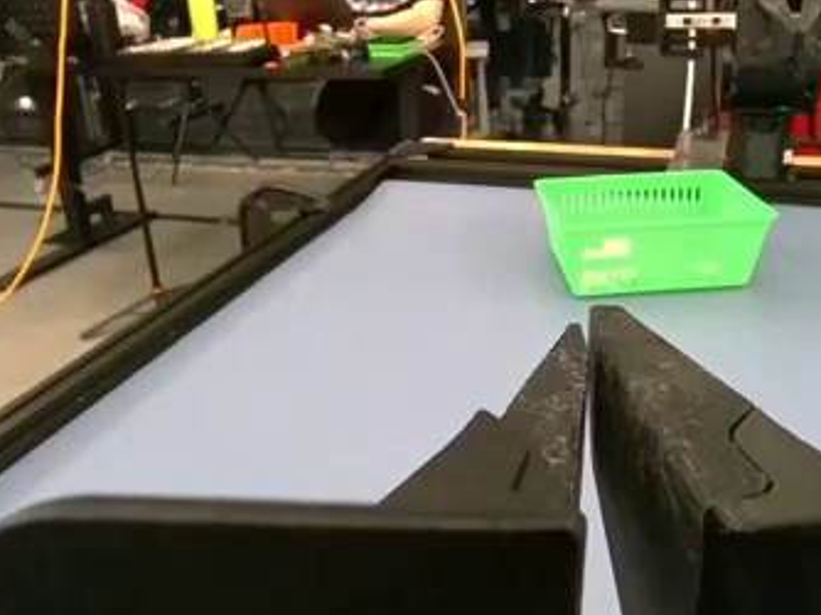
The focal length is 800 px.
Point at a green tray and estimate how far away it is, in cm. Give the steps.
Position in the image: (647, 230)
Edge pixels: (550, 239), (770, 224)
Size in pixels = sqrt((770 - 550)**2 + (239 - 224)**2) = 221 px
True size ~ 14.8 cm
Depth = focal length * true size / size in pixels = 800 * 14.8 / 221 = 53.6 cm
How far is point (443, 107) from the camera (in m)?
2.40
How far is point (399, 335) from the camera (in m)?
0.50
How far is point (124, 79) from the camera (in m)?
2.23
